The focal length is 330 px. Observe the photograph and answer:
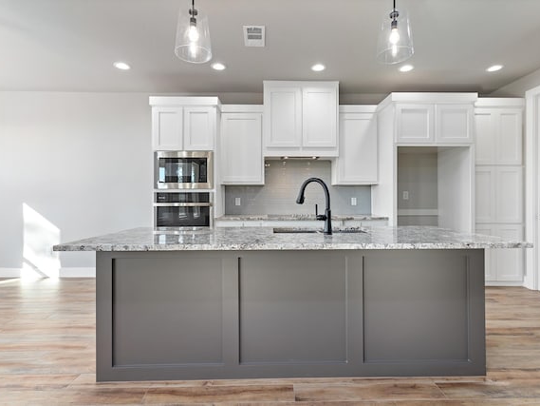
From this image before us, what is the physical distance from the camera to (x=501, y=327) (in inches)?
111

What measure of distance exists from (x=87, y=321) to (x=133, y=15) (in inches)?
107

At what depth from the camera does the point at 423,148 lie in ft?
15.1

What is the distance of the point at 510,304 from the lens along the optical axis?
343 centimetres

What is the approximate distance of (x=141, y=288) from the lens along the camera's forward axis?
200 centimetres

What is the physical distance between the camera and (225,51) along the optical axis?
3467mm

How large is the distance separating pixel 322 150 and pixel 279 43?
1.50 m

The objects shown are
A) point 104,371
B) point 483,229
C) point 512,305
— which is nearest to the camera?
point 104,371

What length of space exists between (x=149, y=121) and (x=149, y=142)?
0.99 feet

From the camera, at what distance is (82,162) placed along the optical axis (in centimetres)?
490

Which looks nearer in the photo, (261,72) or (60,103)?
(261,72)

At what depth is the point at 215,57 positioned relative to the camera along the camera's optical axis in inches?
142

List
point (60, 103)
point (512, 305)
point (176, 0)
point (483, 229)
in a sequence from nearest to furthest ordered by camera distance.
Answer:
point (176, 0), point (512, 305), point (483, 229), point (60, 103)

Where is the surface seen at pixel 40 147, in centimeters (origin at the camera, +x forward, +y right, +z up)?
(489, -330, 79)

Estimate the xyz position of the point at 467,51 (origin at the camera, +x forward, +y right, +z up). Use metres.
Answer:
(3.42, 2.05, 1.57)

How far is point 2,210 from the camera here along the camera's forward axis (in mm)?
4909

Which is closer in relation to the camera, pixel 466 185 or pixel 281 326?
pixel 281 326

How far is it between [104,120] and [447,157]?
15.8 feet

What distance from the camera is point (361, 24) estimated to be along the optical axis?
2.90 meters

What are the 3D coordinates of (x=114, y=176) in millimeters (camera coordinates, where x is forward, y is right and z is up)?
(4901, -2250, 385)

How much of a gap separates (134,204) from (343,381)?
3.91m

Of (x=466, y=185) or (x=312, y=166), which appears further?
(x=312, y=166)

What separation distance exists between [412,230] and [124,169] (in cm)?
408
